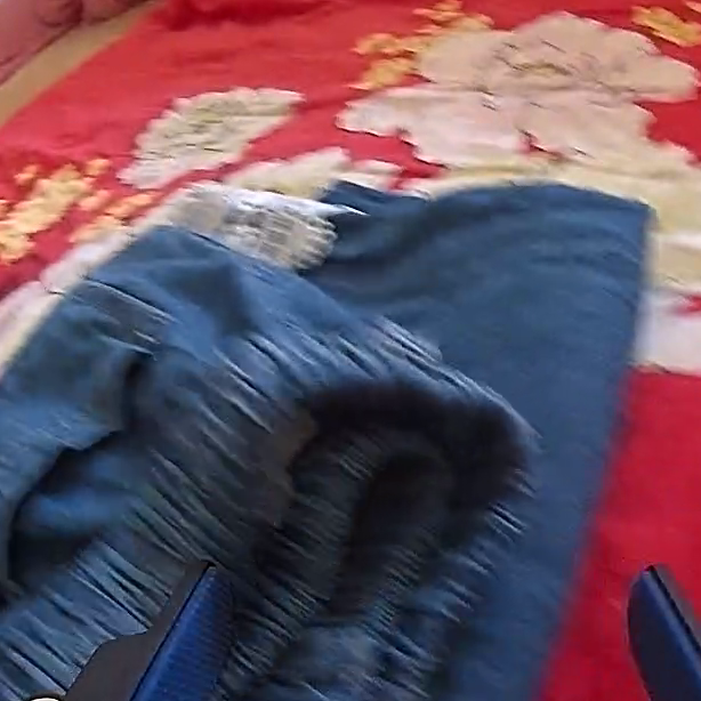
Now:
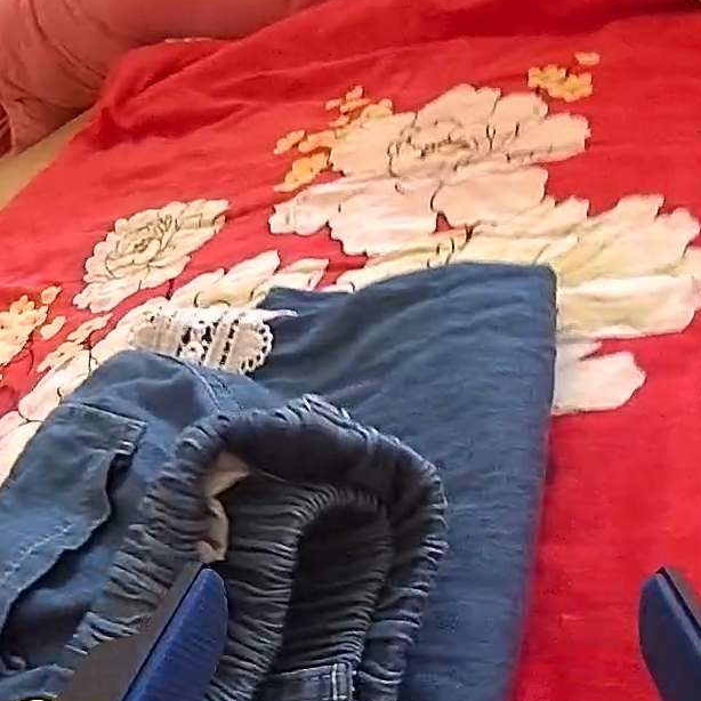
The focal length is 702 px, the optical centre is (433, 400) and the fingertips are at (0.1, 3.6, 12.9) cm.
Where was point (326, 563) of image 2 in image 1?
[370, 509]
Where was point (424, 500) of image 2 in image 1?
[500, 461]
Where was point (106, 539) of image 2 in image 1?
[121, 451]
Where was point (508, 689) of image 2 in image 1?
[541, 682]
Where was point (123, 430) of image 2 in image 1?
[147, 322]
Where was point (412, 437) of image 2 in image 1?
[479, 373]
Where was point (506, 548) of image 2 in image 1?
[561, 515]
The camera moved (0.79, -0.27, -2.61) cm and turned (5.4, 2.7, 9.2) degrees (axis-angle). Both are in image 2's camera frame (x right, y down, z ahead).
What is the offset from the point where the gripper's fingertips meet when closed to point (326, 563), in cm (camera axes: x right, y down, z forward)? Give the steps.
In image 1: (370, 509)
Lens distortion: too large to triangulate
Depth ≈ 15.4 cm
Right of the camera = (x - centre x) * depth / focal length = (326 - 433) * 15.4 / 702 = -2.3 cm
Down from the camera = (y - centre y) * depth / focal length = (563 - 400) * 15.4 / 702 = 3.6 cm
Offset = (right, down, depth) - fingertips = (-2.3, 3.6, 15.4) - (0.1, 3.6, 12.9) = (-2.4, 0.0, 2.5) cm
Would the fingertips close on that exact spot? no
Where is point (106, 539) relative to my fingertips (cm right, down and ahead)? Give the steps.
In image 1: (121, 451)
Lens distortion: too large to triangulate
Depth ≈ 17.3 cm
Right of the camera ≈ -8.8 cm
Down from the camera ≈ 3.8 cm
Offset = (right, down, depth) - fingertips = (-8.8, 3.8, 17.3) - (0.1, 3.6, 12.9) = (-8.9, 0.2, 4.4) cm
Would the fingertips close on that exact spot? no
